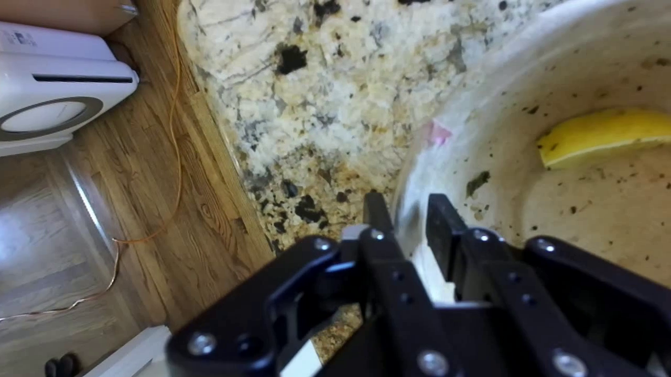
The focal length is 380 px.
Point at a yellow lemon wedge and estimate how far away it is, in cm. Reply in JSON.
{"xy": [604, 132], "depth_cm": 18.3}
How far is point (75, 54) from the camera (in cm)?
117.8
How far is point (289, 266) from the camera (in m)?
0.108
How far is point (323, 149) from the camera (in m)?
0.243
